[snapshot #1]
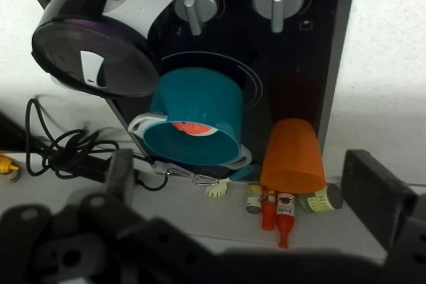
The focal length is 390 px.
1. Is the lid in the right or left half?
left
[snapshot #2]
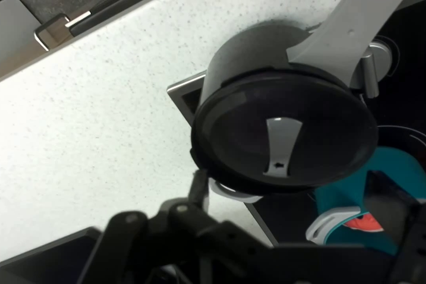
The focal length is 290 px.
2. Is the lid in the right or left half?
right
